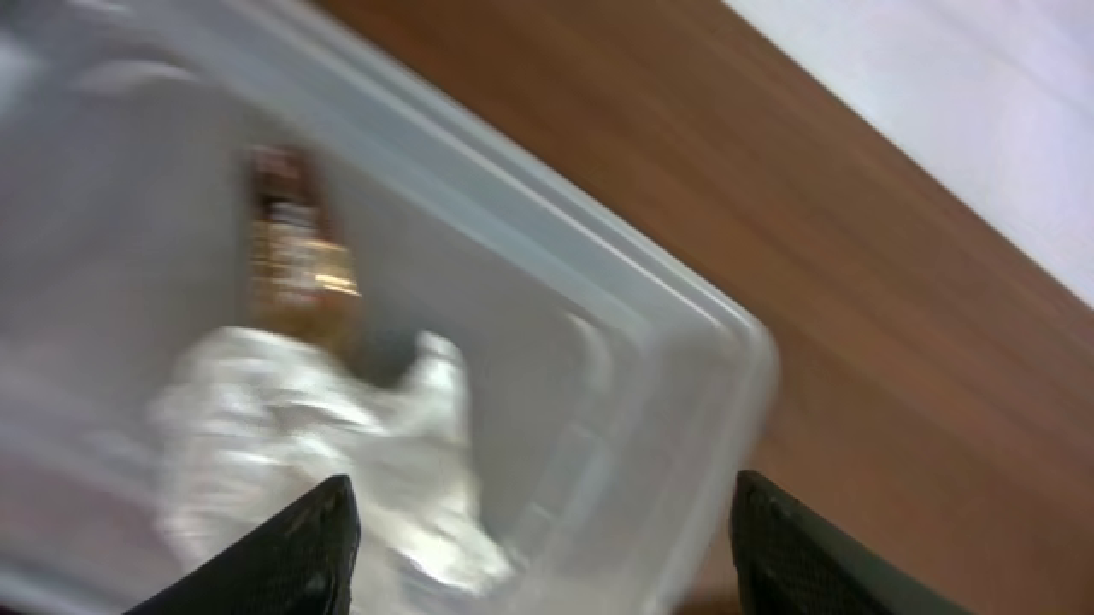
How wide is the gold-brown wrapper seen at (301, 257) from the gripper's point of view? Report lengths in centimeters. Approximately 4.2 cm
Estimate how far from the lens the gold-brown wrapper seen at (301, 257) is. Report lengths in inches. Approximately 9.7 in
